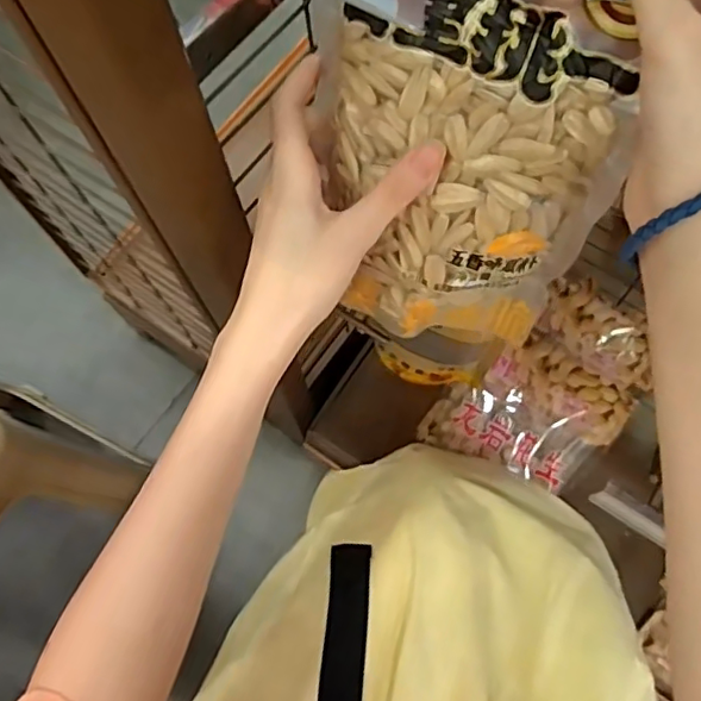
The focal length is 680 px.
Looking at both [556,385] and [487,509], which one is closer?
[487,509]

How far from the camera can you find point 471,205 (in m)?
0.304

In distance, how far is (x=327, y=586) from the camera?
1.770 feet

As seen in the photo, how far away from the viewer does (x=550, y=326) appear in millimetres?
716

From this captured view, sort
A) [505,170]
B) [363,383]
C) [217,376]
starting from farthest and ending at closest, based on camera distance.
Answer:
[363,383] > [217,376] > [505,170]

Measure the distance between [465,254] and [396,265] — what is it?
36 mm

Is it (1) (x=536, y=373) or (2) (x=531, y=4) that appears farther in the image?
(1) (x=536, y=373)

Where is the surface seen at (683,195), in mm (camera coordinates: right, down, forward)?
(116, -54, 227)

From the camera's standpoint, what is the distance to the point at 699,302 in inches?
9.46

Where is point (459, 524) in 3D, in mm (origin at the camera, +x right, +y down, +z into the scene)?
(87, 134, 545)

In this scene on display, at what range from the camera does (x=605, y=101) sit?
0.857ft

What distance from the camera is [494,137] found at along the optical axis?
0.279m

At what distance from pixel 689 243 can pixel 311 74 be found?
0.193 meters

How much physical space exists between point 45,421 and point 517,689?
0.700m

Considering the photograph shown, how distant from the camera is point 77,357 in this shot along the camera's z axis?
0.963 metres

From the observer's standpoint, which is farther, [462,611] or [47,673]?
[462,611]

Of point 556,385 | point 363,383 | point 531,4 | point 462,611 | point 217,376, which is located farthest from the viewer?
point 363,383

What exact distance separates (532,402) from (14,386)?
636 mm

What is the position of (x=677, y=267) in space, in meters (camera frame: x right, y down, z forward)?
(0.120, -0.031, 0.243)

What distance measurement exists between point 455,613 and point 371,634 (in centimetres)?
6.3

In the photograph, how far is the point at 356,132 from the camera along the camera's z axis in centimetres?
31.4

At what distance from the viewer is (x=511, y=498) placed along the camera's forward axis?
0.578 metres

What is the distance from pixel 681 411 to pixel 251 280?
19.7 cm
